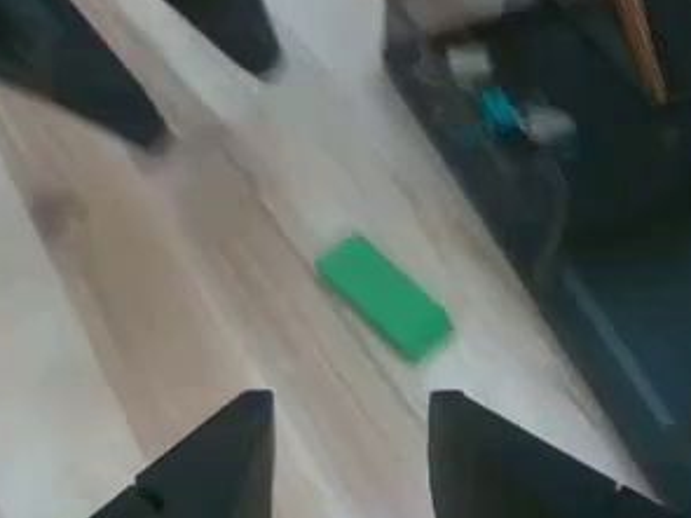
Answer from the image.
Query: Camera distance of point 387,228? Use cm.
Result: Looks like 27.2cm.
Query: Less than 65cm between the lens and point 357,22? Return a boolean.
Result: true
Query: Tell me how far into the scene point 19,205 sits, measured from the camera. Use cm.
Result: Close to 28.0cm.
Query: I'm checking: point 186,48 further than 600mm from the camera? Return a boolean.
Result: false
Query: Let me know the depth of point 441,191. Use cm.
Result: I'd say 28.1cm.
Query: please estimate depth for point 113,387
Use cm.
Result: 23.7cm, roughly.
